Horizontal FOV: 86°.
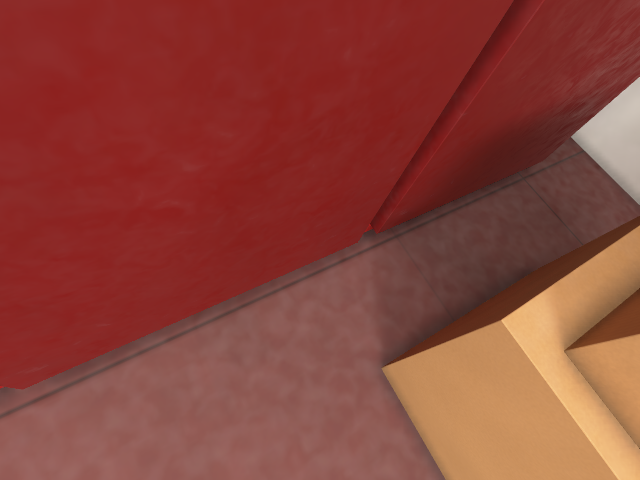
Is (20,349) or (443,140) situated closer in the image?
(20,349)

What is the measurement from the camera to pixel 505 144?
80.3cm

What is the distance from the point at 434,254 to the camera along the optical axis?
100.7 centimetres

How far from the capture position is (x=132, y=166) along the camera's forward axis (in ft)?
0.999

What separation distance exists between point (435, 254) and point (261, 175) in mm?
730

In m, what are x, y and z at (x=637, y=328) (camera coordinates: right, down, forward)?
(0.342, 0.095, 0.369)

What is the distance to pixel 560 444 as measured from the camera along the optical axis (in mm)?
431

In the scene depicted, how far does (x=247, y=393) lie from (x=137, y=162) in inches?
23.24

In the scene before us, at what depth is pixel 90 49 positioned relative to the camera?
0.211 metres

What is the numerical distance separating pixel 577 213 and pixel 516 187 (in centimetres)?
23.4

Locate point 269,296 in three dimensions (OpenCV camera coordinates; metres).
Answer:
(-0.125, 0.140, 0.848)

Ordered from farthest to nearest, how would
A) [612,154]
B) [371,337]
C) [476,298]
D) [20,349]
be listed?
[612,154], [476,298], [371,337], [20,349]

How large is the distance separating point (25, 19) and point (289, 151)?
0.251 meters

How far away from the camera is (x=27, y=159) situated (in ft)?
0.822

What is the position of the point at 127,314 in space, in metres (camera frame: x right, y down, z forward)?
(-0.311, 0.120, 0.554)

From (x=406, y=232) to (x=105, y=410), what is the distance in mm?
843

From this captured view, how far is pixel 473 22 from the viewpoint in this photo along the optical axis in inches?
14.67

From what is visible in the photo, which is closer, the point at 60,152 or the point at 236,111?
the point at 60,152

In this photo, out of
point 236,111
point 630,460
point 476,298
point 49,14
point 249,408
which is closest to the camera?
point 49,14

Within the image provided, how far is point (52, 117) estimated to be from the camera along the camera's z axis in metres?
0.234

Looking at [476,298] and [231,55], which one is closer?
[231,55]

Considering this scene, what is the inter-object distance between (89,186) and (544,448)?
0.616m

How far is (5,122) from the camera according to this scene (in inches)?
8.74
